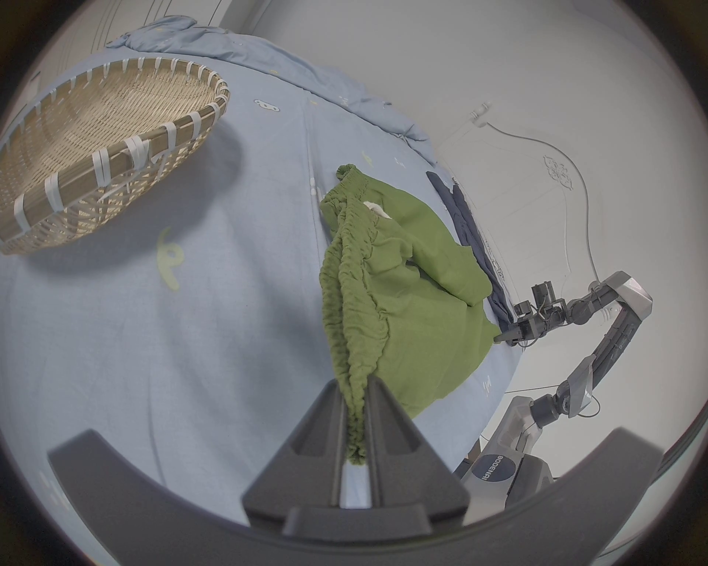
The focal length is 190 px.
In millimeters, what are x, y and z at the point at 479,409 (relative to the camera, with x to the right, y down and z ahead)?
(221, 225, 262)

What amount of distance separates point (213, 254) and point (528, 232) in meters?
1.151

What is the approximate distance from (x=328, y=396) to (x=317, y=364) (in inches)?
2.87

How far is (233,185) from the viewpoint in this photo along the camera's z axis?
156 mm

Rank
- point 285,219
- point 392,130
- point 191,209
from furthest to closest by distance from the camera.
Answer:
point 392,130
point 285,219
point 191,209

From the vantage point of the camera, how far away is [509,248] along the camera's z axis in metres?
0.799

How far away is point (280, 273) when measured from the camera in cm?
15.6

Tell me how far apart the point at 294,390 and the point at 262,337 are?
0.045 metres

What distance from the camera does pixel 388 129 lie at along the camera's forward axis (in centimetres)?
63.3

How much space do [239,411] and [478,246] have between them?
81.7 cm

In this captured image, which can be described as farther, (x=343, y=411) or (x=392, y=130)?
(x=392, y=130)

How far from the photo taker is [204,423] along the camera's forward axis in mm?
80

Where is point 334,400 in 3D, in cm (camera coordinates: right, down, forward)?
(-0.9, 5.0, 7.3)

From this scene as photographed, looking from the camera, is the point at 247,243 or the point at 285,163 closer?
the point at 247,243

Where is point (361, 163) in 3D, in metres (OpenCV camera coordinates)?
(0.014, -0.241, 0.347)

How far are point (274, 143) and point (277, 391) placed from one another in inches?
11.50

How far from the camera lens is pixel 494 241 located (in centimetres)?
86.5

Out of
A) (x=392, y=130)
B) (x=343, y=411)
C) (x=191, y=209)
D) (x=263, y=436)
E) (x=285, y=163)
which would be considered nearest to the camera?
(x=343, y=411)

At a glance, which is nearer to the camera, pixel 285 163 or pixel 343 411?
pixel 343 411

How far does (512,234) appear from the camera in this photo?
785mm

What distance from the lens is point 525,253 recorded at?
73.1 cm

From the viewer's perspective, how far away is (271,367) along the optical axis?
0.122 metres

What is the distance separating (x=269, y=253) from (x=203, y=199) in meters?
0.080
